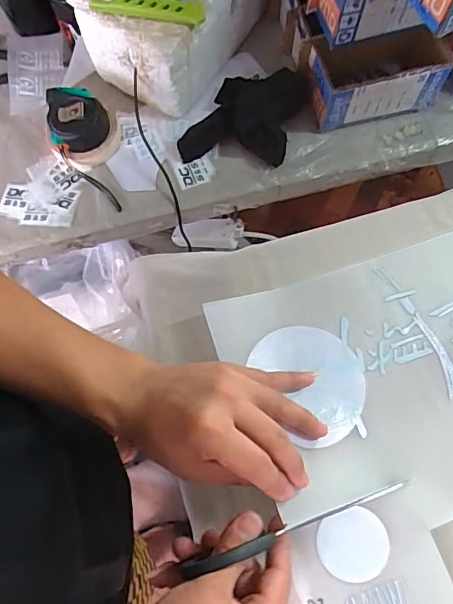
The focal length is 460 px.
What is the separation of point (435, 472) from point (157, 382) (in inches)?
8.87

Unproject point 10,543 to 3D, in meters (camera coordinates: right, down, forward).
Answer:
(-0.127, 0.141, 0.272)

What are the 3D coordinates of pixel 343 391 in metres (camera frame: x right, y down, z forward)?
(0.096, 0.074, 0.379)

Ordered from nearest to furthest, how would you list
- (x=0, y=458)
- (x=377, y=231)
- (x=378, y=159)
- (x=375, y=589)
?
(x=0, y=458) < (x=375, y=589) < (x=377, y=231) < (x=378, y=159)

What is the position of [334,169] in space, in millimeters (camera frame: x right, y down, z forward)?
(140, -171, 598)

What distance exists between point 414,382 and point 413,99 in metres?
0.395

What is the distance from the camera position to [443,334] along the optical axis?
393 mm

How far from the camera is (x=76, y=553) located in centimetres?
36.7

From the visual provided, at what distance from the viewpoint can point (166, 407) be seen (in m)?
0.300

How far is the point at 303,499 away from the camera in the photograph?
32.9 centimetres

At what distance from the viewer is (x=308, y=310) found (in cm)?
40.1

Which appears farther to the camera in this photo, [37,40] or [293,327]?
[37,40]

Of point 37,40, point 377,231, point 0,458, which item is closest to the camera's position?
point 0,458

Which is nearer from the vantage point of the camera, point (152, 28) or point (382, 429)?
point (382, 429)

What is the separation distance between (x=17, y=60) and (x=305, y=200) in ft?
1.477

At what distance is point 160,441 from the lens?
0.307 meters

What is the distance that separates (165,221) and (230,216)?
0.105 meters

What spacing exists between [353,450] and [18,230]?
1.538 ft

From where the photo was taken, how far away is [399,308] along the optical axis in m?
0.402

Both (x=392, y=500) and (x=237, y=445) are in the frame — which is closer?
(x=237, y=445)

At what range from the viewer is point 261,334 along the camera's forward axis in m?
0.396

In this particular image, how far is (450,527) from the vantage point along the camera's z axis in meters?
0.347

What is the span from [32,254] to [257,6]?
433 mm
